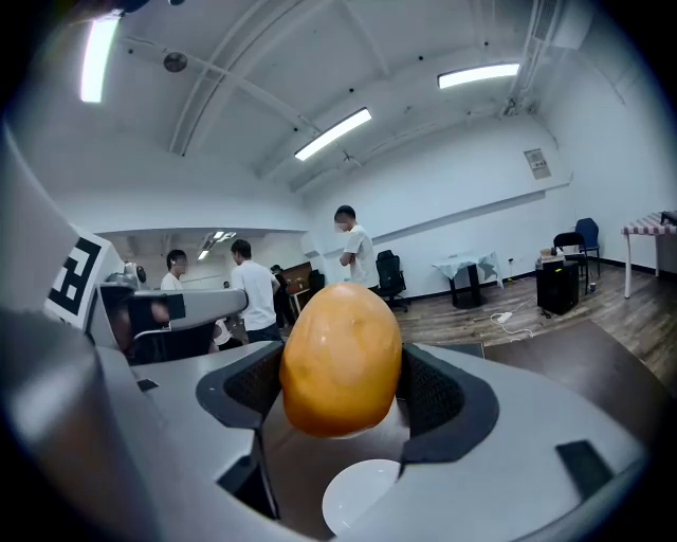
Q: The spot at pixel [456, 178] is how far from the camera?
(A) 4 feet
(B) 8 feet
A: (B) 8 feet
Q: How long would a straight line from the spot at pixel [374, 237] to the spot at pixel [472, 180] be?
(A) 7 feet
(B) 11 feet
A: (A) 7 feet
Q: Quick one: depth of the spot at pixel [256, 175]?
(A) 19 feet
(B) 10 feet
A: (B) 10 feet
Q: Tell me how far into the scene the spot at pixel [431, 186] sits, measured from the camera.
(A) 24 feet
(B) 41 feet
(C) 15 feet
(D) 9 feet
A: (D) 9 feet
Q: Which is at less depth: the spot at pixel [472, 180] or the spot at pixel [207, 150]?
(A) the spot at pixel [472, 180]
(B) the spot at pixel [207, 150]
A: (B) the spot at pixel [207, 150]
Q: I need the actual distance from the spot at pixel [207, 150] to the spot at pixel [409, 158], not the on-screen one.
(A) 12 feet
(B) 7 feet
A: (A) 12 feet
Q: what is distance between the spot at pixel [456, 178] and the spot at pixel [256, 175]
(A) 2 feet
(B) 7 feet
(C) 4 feet
(D) 13 feet
A: (D) 13 feet
